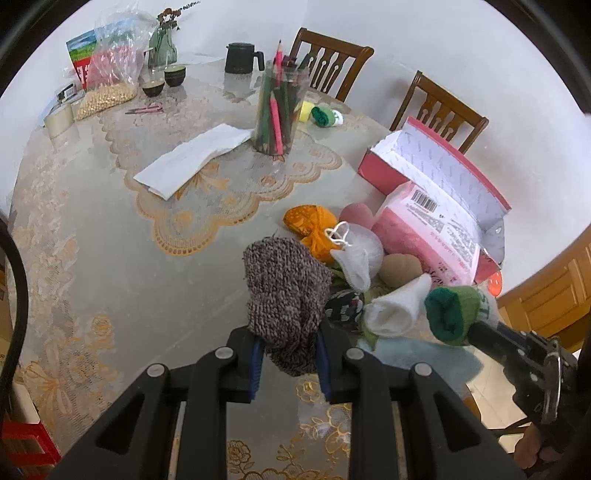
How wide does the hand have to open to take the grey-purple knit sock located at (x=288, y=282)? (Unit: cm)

3.6 cm

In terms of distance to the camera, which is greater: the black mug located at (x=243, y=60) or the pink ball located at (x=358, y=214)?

the black mug

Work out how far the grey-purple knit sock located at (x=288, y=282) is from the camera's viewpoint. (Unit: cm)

10.6 cm

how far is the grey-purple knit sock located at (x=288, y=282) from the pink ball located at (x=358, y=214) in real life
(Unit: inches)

6.1 in

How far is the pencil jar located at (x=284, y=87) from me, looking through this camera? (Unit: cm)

22.5 cm

